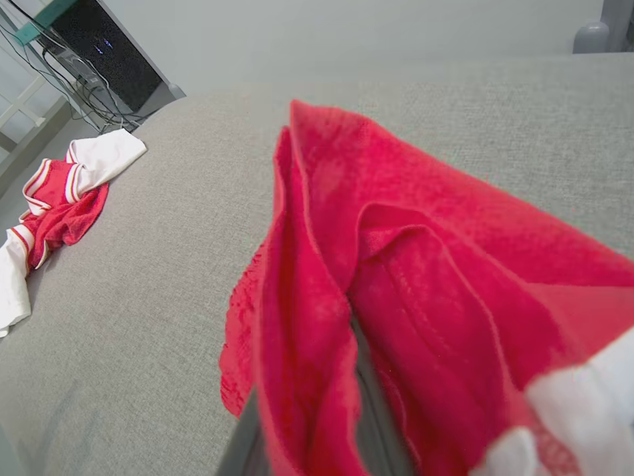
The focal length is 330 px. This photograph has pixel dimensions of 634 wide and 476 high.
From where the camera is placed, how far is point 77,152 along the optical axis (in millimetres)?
474

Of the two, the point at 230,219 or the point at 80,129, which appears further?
the point at 80,129

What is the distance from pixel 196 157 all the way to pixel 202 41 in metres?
0.565

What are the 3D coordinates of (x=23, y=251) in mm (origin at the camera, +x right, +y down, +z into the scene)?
(-351, 15, 382)

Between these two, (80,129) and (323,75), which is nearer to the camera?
(323,75)

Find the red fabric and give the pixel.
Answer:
[422, 264]

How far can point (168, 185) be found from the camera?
1.178ft

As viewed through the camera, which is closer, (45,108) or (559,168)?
(559,168)

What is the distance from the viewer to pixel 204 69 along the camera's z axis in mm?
867

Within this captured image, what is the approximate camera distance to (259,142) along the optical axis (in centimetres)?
33.6

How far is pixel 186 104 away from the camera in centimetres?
52.1

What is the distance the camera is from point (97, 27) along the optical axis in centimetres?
148.2

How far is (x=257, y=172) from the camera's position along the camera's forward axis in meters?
0.302

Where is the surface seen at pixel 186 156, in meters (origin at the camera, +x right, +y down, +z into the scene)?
(-0.149, -0.092, 0.382)

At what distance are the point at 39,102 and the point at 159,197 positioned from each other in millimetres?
2359

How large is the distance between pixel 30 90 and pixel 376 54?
90.87 inches

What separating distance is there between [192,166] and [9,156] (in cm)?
232.0

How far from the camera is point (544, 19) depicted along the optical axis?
45.7cm
